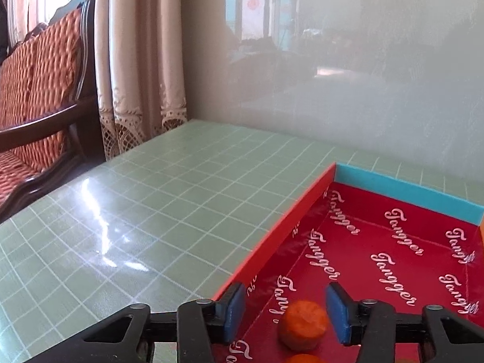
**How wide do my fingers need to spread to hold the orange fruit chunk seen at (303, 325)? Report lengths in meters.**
0.029 m

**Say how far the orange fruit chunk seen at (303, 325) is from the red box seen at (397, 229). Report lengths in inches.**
6.7 in

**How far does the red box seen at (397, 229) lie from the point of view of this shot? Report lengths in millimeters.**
297 mm

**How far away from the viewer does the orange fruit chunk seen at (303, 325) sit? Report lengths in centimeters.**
17.6 cm

